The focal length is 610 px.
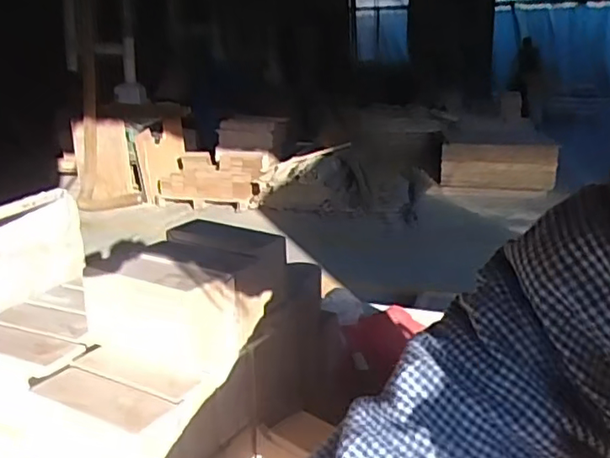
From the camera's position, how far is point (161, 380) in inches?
19.10

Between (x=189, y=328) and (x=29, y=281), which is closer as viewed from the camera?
(x=189, y=328)

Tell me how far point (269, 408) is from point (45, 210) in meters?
0.42

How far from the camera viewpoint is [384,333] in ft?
3.18

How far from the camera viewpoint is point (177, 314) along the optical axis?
494 millimetres

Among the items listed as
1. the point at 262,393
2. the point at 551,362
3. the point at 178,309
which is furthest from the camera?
the point at 262,393

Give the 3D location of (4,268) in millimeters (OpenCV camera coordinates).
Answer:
(-401, 52, 807)

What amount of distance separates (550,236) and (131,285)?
342 millimetres

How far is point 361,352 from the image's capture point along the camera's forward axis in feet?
3.07

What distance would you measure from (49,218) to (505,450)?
0.69 meters

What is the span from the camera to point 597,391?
10.27 inches

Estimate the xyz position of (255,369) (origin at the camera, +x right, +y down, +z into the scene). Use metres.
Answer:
(-0.046, 0.130, 0.562)

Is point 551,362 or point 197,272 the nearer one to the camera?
point 551,362

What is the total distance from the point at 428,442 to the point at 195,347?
10.67 inches

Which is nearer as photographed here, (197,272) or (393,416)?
(393,416)

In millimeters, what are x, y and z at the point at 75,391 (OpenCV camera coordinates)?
(-179, 127, 472)

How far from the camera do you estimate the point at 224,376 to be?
1.695 ft

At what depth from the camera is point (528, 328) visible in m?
0.28

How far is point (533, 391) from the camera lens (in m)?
0.26

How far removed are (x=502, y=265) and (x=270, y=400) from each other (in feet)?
1.15

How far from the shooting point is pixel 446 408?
0.27m

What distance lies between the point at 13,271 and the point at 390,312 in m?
0.57

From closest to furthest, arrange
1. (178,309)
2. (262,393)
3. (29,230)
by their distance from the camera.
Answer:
1. (178,309)
2. (262,393)
3. (29,230)
